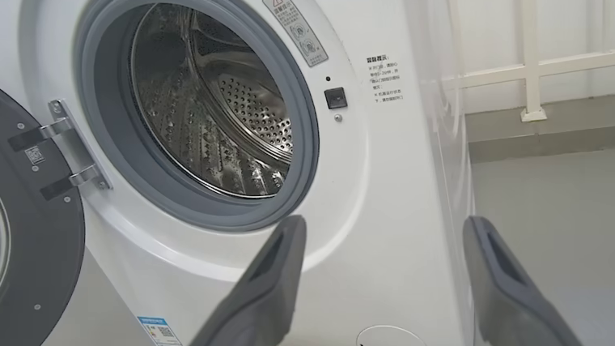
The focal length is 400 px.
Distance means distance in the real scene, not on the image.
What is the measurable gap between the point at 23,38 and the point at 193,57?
28.4cm

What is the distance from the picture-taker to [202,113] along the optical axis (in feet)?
2.527

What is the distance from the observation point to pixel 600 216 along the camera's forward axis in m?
0.746

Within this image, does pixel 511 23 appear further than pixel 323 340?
Yes

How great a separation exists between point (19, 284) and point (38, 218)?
3.19 inches

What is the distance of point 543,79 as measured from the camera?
1019mm

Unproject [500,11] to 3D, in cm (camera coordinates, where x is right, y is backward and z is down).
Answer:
(48.4, -92.9, -40.8)

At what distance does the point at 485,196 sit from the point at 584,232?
0.828 feet

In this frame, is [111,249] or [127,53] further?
[111,249]

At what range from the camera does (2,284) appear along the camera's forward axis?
520 millimetres

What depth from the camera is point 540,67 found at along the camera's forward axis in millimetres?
941

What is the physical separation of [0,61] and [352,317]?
1.807 feet

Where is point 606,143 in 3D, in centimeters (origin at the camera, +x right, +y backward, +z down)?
(79.1, -94.0, -7.8)

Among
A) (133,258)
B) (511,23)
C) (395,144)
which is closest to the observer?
(395,144)

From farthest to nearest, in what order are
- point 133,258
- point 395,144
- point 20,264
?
1. point 133,258
2. point 20,264
3. point 395,144

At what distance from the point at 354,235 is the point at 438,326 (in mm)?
167

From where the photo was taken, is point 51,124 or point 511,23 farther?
point 511,23

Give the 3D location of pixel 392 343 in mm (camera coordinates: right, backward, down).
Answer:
(114, -532, 232)

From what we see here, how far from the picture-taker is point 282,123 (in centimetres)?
78.1

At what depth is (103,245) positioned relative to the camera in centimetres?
65.3

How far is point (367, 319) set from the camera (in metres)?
0.526

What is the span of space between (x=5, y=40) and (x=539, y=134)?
3.505 ft

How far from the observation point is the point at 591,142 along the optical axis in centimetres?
95.2
